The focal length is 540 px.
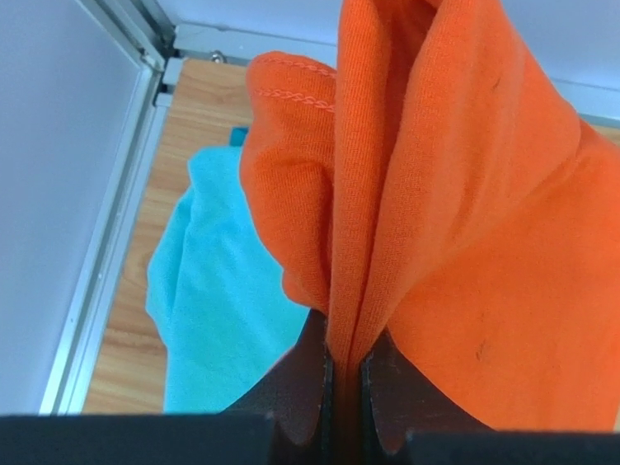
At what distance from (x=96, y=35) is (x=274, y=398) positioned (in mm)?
374

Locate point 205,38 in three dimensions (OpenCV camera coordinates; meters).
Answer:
(-0.079, -0.149, 0.422)

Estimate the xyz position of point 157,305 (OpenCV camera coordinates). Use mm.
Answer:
(-88, 43, 317)

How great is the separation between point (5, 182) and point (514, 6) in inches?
12.63

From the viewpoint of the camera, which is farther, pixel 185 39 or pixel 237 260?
pixel 185 39

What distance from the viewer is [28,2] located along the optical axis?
0.328 m

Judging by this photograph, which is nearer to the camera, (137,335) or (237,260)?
(237,260)

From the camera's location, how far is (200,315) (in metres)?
0.307

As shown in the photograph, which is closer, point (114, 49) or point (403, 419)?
point (403, 419)

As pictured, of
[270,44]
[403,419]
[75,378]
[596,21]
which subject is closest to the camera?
[403,419]

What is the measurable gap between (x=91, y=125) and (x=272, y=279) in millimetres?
195

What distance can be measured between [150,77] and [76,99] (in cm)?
7.0

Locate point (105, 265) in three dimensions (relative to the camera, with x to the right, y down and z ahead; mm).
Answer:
(-151, 25, 410)

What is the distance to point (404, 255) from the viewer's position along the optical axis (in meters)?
0.103

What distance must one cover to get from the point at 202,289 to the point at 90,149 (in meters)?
0.164

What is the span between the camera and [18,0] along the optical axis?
320 mm

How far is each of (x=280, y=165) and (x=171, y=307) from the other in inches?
8.57

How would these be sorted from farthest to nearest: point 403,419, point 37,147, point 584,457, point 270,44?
point 270,44, point 37,147, point 403,419, point 584,457

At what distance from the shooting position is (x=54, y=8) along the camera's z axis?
13.71 inches

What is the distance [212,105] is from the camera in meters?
0.396

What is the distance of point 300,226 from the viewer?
0.114 m

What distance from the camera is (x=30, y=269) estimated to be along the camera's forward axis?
14.57 inches

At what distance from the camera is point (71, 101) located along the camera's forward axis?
0.377 meters
